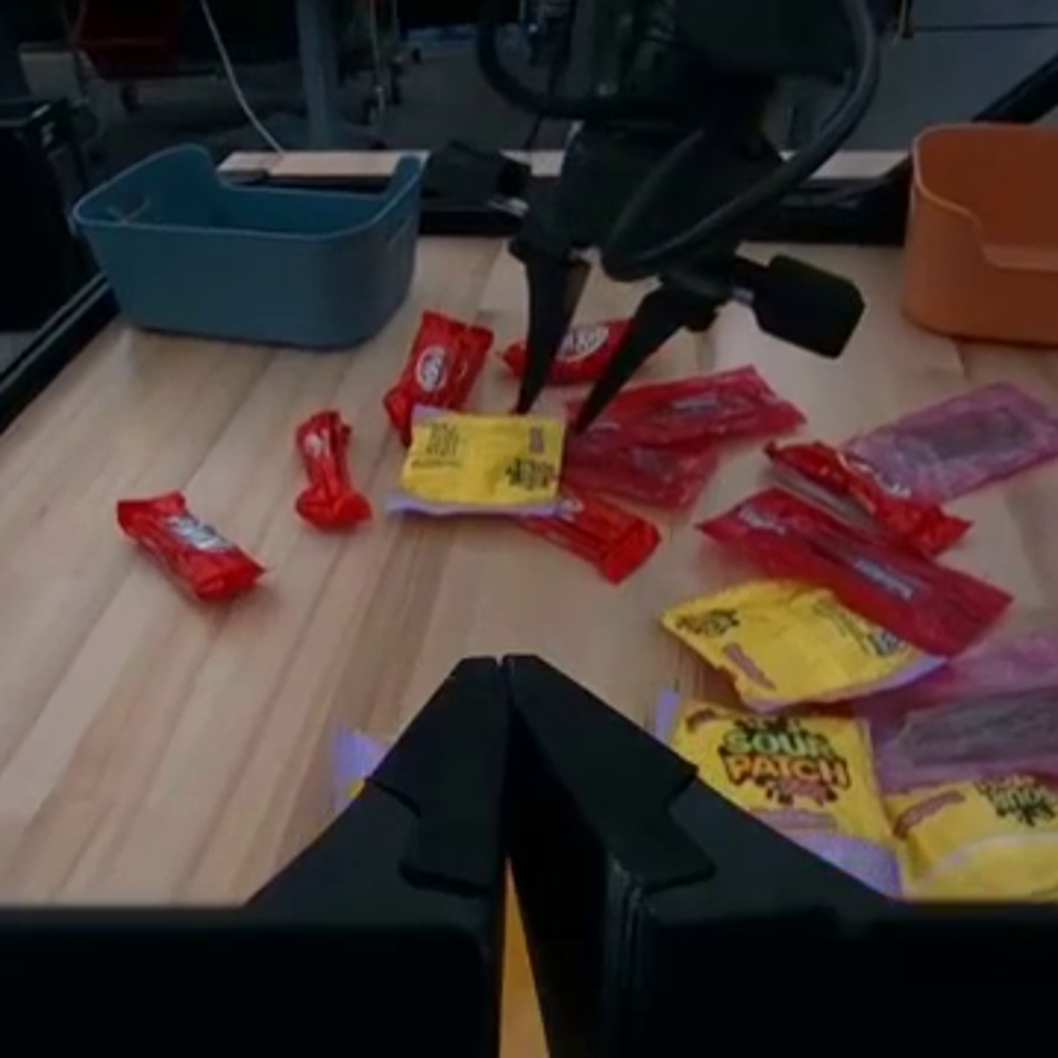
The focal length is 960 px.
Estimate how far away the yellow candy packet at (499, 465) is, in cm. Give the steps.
Real size ~ 7.2 cm
Edge pixels: (407, 459), (556, 470)
Apparent size = sqrt((556 - 407)**2 + (470 - 459)**2) = 149 px
Distance = focal length * real size / apparent size = 960 * 7.2 / 149 = 46.4 cm
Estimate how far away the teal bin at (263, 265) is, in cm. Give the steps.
Real size ~ 19.9 cm
Edge pixels: (87, 239), (413, 256)
Apparent size = sqrt((413 - 87)**2 + (256 - 239)**2) = 326 px
Distance = focal length * real size / apparent size = 960 * 19.9 / 326 = 58.6 cm
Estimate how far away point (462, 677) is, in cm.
9.9
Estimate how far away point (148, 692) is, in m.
0.382
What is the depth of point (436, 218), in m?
0.703
